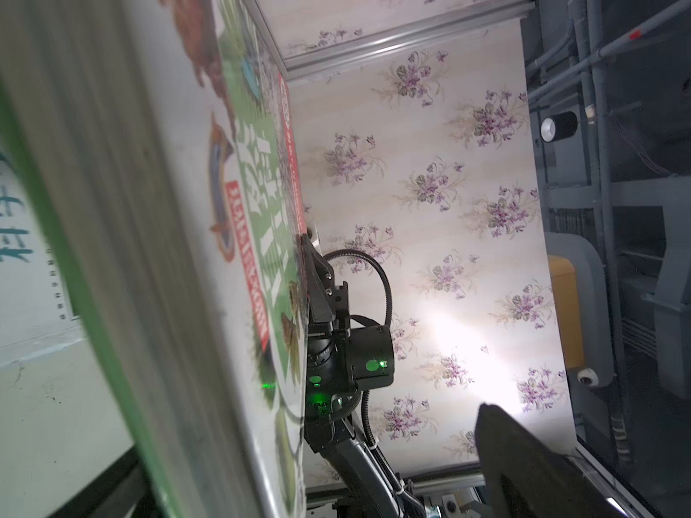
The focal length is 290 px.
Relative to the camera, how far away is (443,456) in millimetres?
824

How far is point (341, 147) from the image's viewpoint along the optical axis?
2.307ft

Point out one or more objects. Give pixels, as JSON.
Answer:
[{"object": "cover", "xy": [205, 224]}]

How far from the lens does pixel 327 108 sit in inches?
27.01

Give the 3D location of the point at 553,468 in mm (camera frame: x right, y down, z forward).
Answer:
(47, 45, 68)

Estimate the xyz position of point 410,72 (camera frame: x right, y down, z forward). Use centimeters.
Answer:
(14.9, -40.5, 67.4)

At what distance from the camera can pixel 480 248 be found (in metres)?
0.748

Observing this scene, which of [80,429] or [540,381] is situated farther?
[540,381]

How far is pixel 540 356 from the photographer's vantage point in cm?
78.4

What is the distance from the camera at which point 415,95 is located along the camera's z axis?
0.684 meters

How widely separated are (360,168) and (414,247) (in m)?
0.230

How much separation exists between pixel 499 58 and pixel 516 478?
82.3cm

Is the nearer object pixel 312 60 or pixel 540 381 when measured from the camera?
pixel 312 60

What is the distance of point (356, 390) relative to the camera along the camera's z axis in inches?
15.10

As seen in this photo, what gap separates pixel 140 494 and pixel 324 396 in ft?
1.069

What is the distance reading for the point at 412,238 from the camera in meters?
0.743

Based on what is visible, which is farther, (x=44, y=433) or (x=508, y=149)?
(x=508, y=149)

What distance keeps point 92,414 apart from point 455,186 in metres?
0.828
